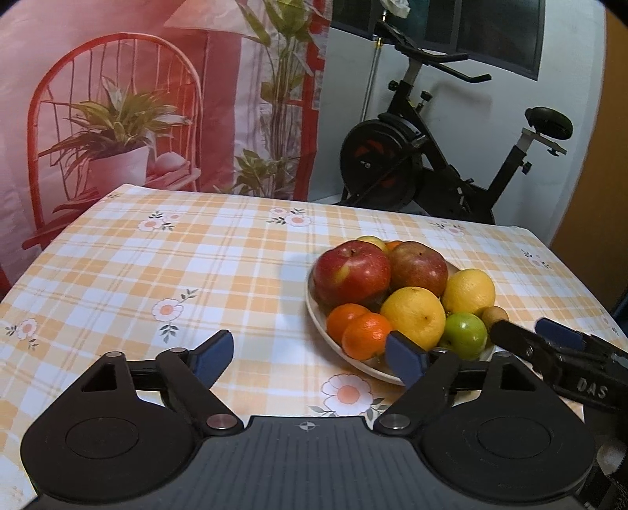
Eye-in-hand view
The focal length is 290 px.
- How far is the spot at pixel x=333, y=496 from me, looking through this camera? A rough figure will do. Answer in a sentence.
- The distance between the camera and the spot at pixel x=333, y=496 comes out to 0.04 meters.
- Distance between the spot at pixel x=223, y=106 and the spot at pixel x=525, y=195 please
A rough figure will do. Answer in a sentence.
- Between the spot at pixel x=223, y=106 and the spot at pixel x=525, y=195, the distance is 1.33 meters.
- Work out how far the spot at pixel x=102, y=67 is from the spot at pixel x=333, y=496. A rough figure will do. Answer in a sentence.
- In the real scene, the spot at pixel x=102, y=67 and the spot at pixel x=333, y=496 are separated by 0.63 meters, point to point.
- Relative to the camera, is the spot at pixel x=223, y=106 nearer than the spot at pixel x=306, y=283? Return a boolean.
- False
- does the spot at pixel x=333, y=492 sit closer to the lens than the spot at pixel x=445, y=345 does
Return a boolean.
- True
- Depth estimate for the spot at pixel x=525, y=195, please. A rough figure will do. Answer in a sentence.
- From the viewpoint of this photo, the spot at pixel x=525, y=195 is 1.08 meters away.
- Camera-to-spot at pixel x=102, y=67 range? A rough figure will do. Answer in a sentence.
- The spot at pixel x=102, y=67 sits 0.34 meters from the camera.
